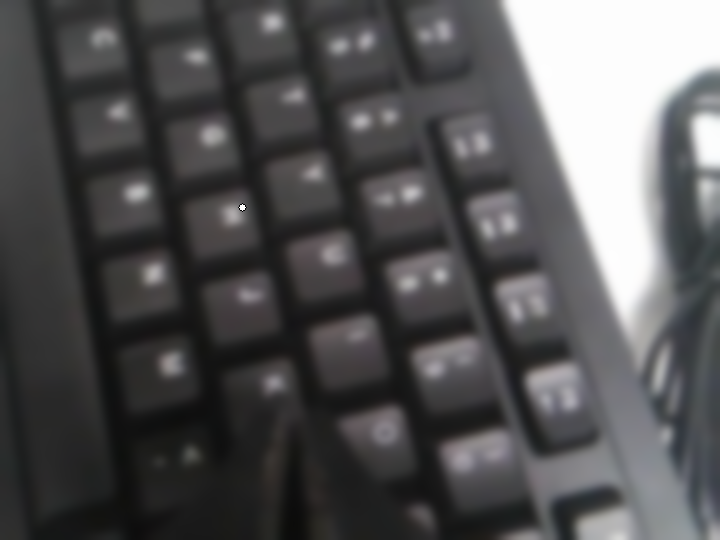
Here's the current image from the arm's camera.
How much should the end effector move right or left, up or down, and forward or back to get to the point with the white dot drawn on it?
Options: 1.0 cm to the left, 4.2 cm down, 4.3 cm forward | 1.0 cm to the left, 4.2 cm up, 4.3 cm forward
1.0 cm to the left, 4.2 cm up, 4.3 cm forward
